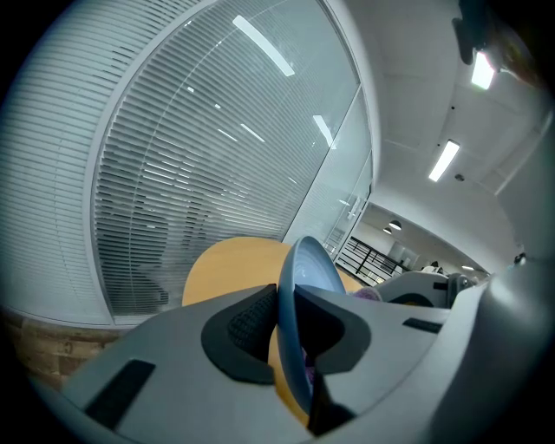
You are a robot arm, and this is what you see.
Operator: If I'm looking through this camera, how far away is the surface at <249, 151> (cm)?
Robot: 54.2
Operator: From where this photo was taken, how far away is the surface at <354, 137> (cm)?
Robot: 112.4
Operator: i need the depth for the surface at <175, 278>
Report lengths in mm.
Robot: 545
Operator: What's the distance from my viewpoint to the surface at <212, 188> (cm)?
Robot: 50.9
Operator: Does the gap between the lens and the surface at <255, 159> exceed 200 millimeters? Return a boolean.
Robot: true
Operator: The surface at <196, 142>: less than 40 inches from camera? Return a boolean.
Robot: true
